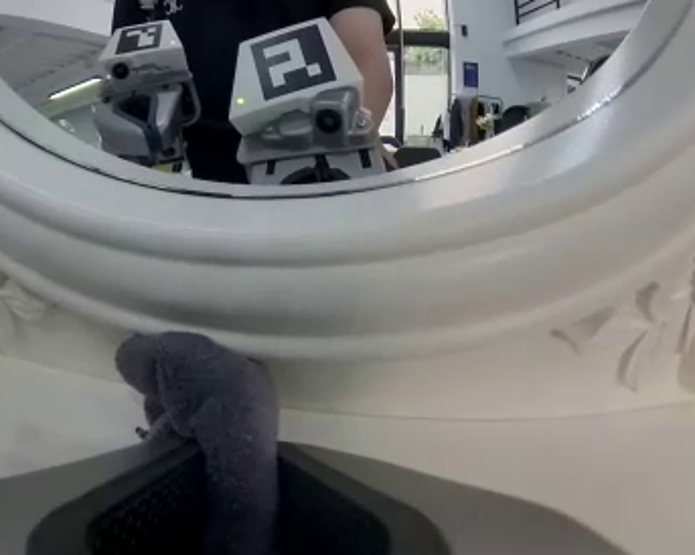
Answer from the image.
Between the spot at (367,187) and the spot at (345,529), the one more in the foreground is the spot at (345,529).
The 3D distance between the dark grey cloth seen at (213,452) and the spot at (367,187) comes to 4 in.
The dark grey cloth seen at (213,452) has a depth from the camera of 3 in.
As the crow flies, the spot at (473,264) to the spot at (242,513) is 4 in.
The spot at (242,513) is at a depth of 3 in.
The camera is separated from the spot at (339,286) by 3 in.
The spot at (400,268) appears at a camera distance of 3 in.
